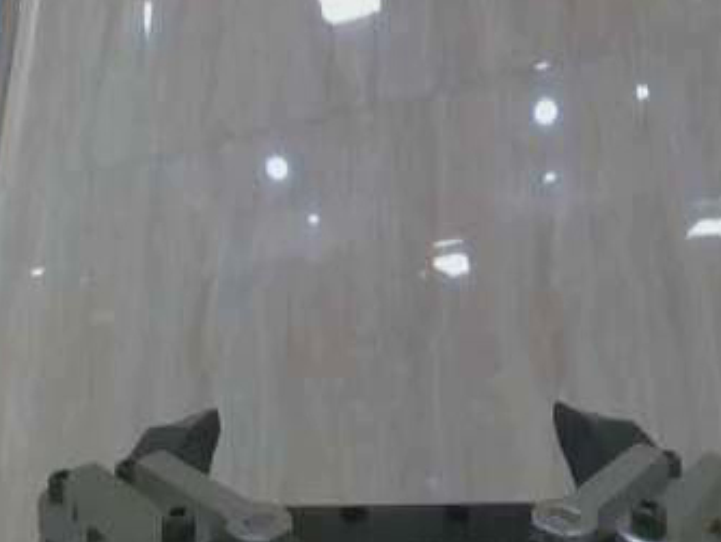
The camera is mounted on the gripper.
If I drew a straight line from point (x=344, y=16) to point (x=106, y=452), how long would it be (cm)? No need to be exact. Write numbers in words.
forty-nine centimetres
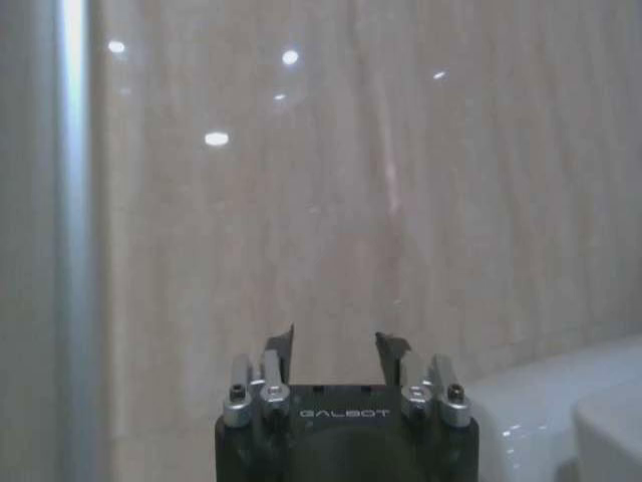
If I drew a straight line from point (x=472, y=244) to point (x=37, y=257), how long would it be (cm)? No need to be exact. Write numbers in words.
fifty-two centimetres
